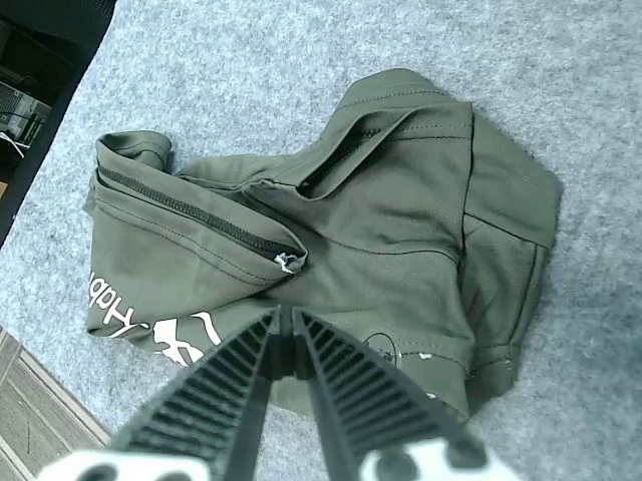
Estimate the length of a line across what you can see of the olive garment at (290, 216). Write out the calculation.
Actual size ≈ 26.1 cm
Endpoints: (92, 179), (542, 264)
Size in pixels = √((542 − 92)² + (264 − 179)²) = 458 px
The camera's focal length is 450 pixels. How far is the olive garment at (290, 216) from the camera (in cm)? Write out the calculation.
Depth = focal length × actual size / size in pixels = 450 × 26.1 / 458 = 25.6 cm
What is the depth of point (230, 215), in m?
0.250
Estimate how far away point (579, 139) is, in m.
0.219
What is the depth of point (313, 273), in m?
0.251
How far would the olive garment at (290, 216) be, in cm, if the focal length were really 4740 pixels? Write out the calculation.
Depth = focal length × actual size / size in pixels = 4740 × 26.1 / 458 = 270.1 cm
